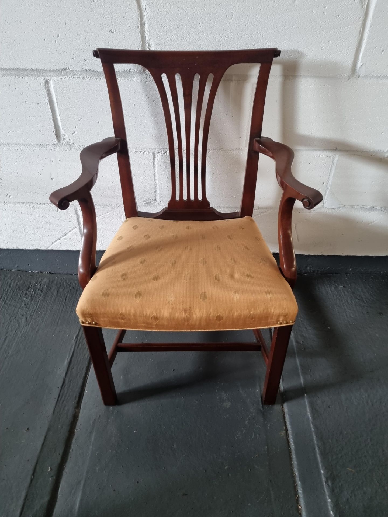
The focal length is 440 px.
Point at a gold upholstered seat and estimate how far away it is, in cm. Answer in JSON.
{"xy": [187, 278], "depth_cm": 113.5}
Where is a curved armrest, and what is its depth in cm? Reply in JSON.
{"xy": [86, 202], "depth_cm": 113.3}
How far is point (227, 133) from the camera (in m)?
1.493
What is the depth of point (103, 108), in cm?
146.8
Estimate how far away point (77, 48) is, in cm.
137.3
